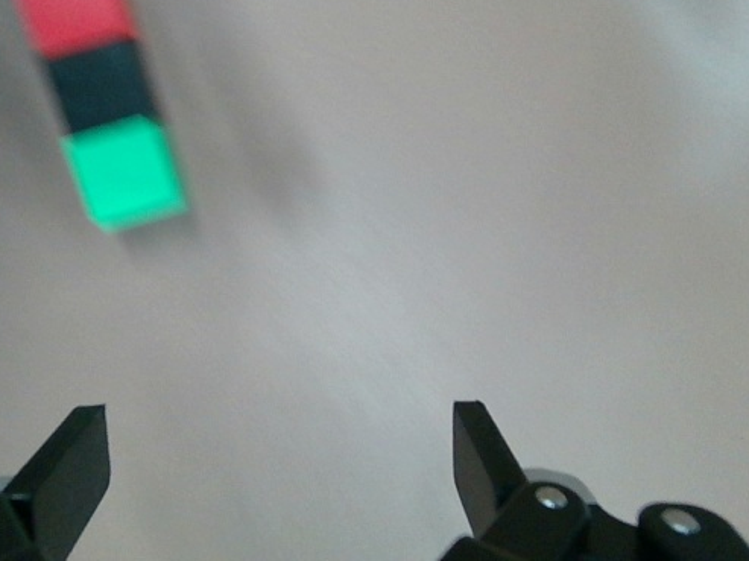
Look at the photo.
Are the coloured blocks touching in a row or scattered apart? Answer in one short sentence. The blocks are lined up touching in a row.
distance from camera to the black cube at (104, 84) (cm)? Reply in plain English. 22.4 centimeters or so.
Tell me whether the black cube at (104, 84) is left or right of the end effector. Reply in plain English. The answer is left.
In the approach direction, what's the distance between the fingertips and the green cube at (126, 174) (cm)? Reply in plain English. Something like 7.3 centimeters.
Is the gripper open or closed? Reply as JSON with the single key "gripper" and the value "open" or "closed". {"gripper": "open"}
how far left right up down to get on the green cube at (126, 174)
Use cm. Reply in plain English. 6.3 centimeters to the left and 6.1 centimeters up, then it's aligned.
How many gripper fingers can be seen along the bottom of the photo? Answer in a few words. Two fingers
